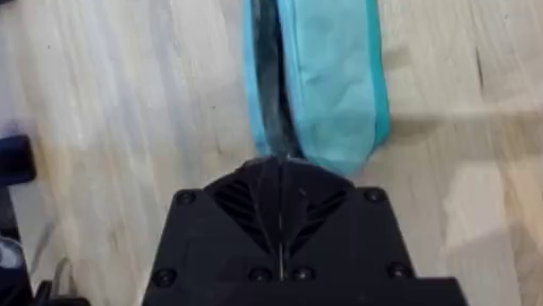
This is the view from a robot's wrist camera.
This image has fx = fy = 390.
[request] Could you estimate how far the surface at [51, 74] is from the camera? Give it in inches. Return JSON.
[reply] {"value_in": 14.6}
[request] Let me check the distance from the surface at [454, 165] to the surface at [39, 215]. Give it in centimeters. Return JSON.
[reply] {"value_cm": 38.9}
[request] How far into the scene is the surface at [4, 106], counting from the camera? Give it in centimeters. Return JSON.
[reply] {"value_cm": 39.0}
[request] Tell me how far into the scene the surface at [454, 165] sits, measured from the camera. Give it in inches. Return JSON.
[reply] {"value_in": 11.2}
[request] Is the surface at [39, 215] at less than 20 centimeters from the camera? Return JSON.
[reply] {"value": false}
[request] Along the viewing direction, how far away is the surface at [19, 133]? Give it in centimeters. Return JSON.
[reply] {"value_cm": 38.9}
